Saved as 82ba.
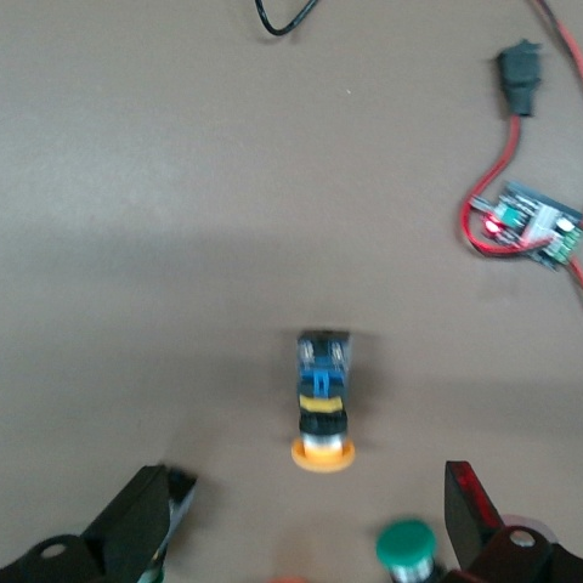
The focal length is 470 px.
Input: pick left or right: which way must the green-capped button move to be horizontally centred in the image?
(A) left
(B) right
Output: A
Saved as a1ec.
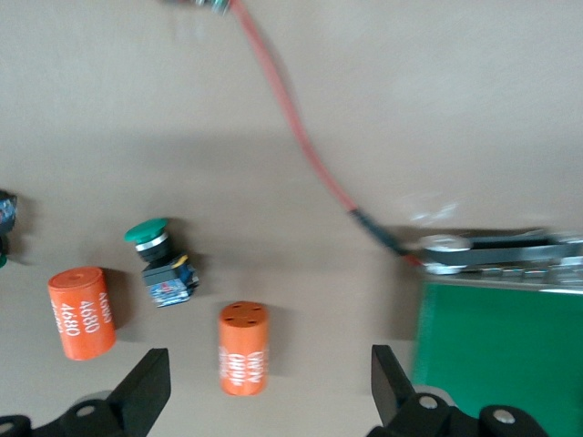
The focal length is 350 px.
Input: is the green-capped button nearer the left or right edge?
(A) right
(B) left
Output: B
